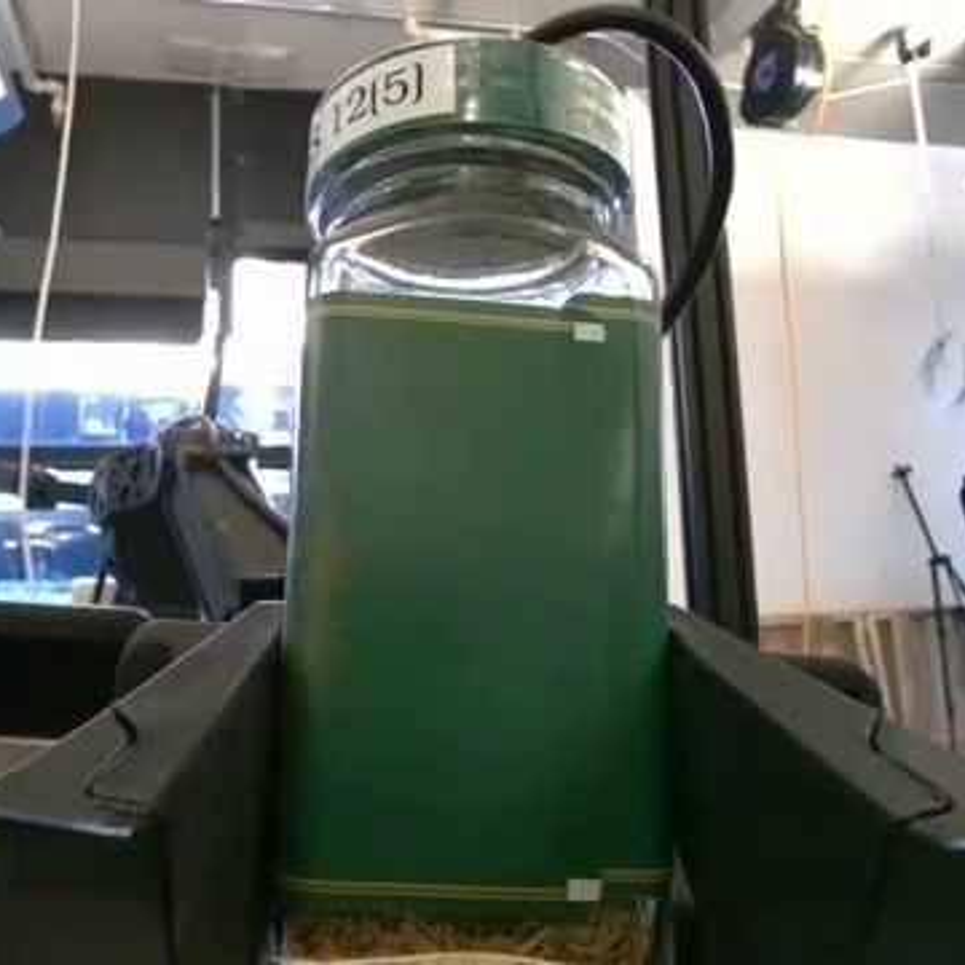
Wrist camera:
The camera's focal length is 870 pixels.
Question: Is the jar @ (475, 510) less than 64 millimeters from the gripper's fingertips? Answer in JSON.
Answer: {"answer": true}

